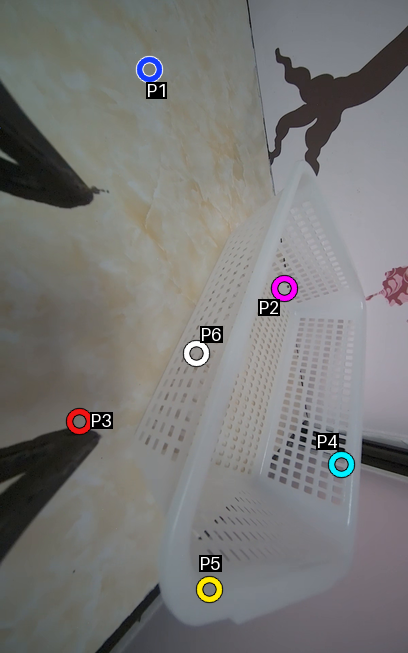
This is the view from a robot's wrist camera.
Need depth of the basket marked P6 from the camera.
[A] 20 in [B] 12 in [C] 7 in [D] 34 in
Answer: C
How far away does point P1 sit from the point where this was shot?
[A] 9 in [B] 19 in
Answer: A
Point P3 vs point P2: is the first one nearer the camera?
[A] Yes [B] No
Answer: A
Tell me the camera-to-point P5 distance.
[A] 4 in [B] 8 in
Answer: A
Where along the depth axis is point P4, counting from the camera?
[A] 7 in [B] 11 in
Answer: B
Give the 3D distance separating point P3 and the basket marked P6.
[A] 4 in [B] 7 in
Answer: A
